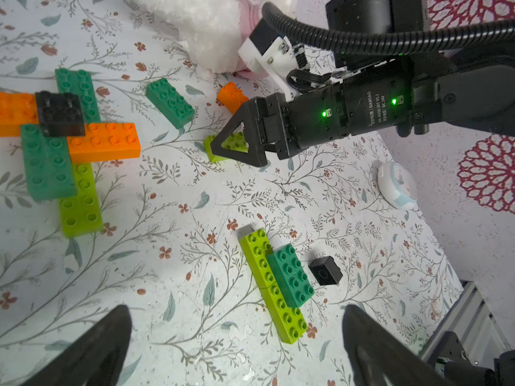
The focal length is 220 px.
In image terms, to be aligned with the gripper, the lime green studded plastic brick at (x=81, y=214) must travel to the right.
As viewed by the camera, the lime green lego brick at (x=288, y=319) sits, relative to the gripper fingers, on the right.
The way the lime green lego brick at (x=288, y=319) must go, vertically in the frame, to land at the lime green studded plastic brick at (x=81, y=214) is up.
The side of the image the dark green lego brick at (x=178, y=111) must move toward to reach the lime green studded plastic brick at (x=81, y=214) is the left.
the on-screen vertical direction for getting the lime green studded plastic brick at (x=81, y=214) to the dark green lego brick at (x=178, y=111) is up
